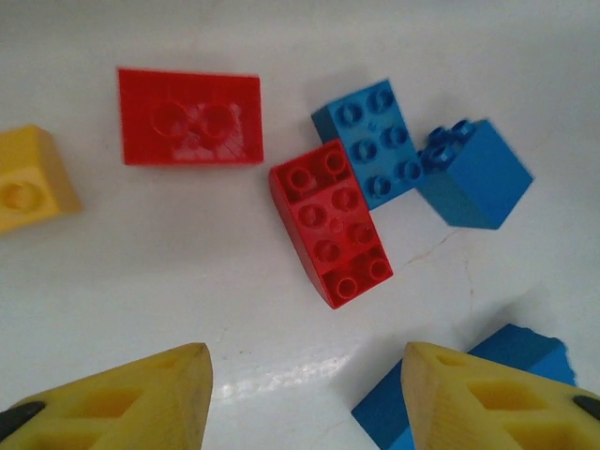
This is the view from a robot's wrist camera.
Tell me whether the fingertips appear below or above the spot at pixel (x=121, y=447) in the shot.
above
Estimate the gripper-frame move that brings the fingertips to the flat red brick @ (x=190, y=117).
left: 4.0 centimetres, then up: 5.0 centimetres, then forward: 6.2 centimetres
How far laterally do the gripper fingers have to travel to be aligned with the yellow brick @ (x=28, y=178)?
left: 8.2 centimetres
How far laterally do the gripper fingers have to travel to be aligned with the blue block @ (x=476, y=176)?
right: 7.3 centimetres
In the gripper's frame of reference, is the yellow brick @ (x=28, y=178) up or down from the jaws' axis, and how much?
up: 3.7 centimetres
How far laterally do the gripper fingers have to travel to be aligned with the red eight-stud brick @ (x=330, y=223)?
right: 1.0 centimetres
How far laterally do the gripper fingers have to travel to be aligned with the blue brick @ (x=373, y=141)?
right: 2.8 centimetres
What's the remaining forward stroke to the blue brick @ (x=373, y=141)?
8.0 centimetres
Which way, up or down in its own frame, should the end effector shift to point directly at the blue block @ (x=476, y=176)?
up
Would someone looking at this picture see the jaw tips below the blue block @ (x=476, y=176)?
yes
